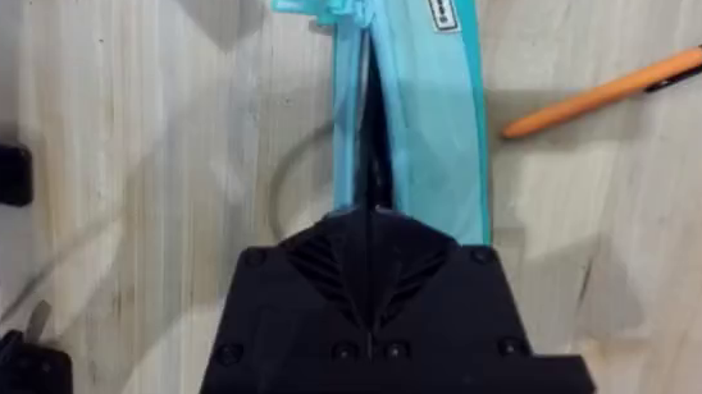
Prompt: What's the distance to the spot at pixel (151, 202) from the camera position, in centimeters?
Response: 35.1 cm.

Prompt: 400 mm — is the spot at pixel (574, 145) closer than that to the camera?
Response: Yes.

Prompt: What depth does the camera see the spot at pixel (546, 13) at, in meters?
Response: 0.269 m.

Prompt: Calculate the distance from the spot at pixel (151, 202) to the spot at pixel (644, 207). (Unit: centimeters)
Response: 33.4 cm.

